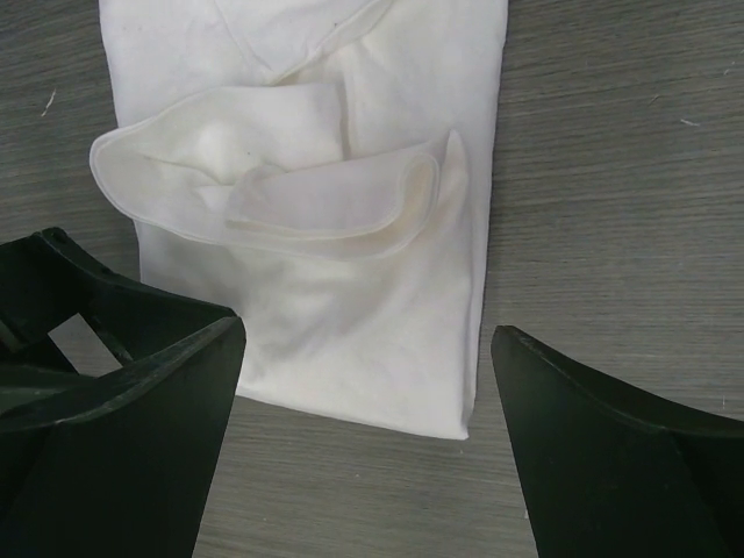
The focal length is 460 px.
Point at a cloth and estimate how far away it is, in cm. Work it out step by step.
Pixel: (295, 162)
Endpoints: (107, 196), (487, 220)
Span in the image = √((487 - 107)² + (220 - 196)²) = 381 px
Physical span ≈ 19.6 cm
Depth = focal length · physical span / span in the image = 460 · 19.6 / 381 = 23.7 cm
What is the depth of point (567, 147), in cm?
22.7
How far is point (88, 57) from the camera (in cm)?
29.7
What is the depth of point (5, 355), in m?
0.22
